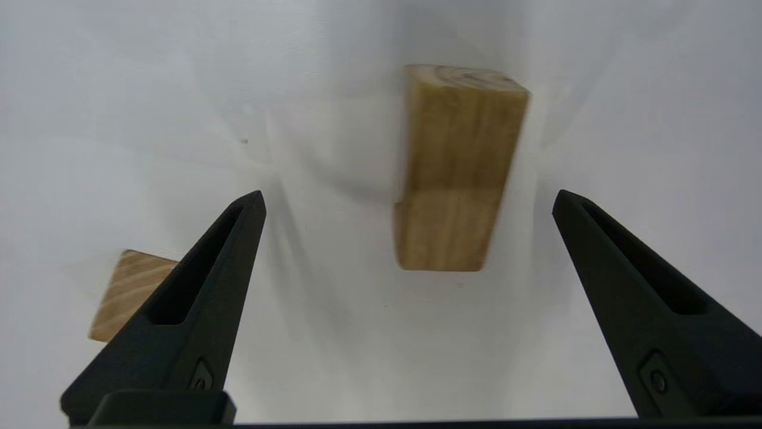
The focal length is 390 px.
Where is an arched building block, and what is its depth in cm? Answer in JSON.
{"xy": [455, 173], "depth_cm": 11.0}
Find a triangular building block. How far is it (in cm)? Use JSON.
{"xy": [128, 292], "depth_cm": 15.6}
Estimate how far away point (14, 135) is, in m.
0.13
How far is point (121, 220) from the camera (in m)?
0.15
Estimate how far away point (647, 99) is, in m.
0.13
